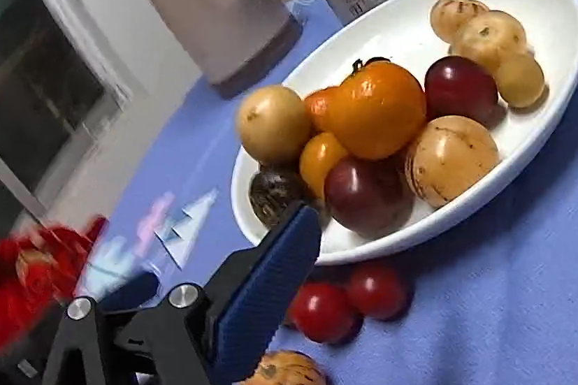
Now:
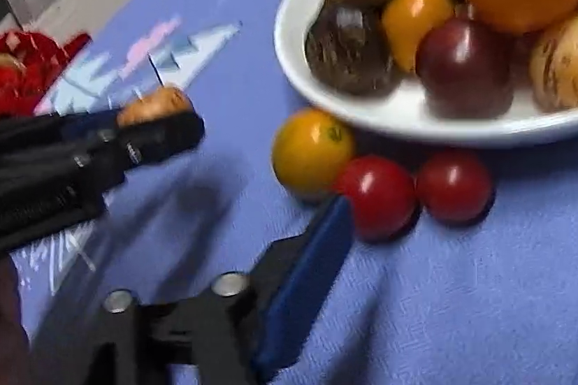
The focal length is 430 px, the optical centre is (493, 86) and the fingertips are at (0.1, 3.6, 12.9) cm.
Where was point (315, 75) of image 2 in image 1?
[265, 227]
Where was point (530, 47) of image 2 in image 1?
[404, 163]
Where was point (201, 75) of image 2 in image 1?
[196, 243]
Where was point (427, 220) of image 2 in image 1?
[369, 320]
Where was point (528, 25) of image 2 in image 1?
[387, 150]
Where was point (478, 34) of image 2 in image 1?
[361, 167]
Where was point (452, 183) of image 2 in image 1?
[370, 291]
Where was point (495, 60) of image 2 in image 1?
[378, 183]
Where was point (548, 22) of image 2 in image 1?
[405, 141]
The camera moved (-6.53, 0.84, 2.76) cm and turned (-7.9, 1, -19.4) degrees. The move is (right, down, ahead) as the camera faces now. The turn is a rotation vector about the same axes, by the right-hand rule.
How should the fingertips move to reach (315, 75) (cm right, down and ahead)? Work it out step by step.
Match in image 1: (265, 227)
Lens distortion: too large to triangulate
Depth ≈ 18.5 cm
Right of the camera ≈ -8.2 cm
Down from the camera ≈ -0.5 cm
Offset = (right, down, depth) - fingertips = (-8.2, -0.5, 18.5) - (0.1, 3.6, 12.9) = (-8.3, -4.1, 5.6) cm
Between the fingers? no
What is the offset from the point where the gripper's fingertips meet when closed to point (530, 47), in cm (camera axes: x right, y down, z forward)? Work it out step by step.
Match in image 1: (404, 163)
Lens distortion: small
Corrected for the turn = (404, 163) rotated by (7.9, -1, 19.4) degrees = (387, 69)
Shift in x = 387 - 530 = -143 px
Pixels from centre = 387 - 493 = -106 px
Depth = (focal length · move right - pixels from centre · move ahead) / shift = (430 · (-6.53) - (-106) · 2.76) / (-143) = (-2807.9 - (-292.56)) / (-143) = -2515.34 / (-143) = 17.6 cm
Right of the camera = (x - centre x) · depth / focal length = (530 - 493) · 17.6 / 430 = 1.5 cm
Down from the camera = (y - centre y) · depth / focal length = (47 - 86) · 17.6 / 430 = -1.6 cm
Offset = (right, down, depth) - fingertips = (1.5, -1.6, 17.6) - (0.1, 3.6, 12.9) = (1.4, -5.2, 4.7) cm
Between the fingers? no
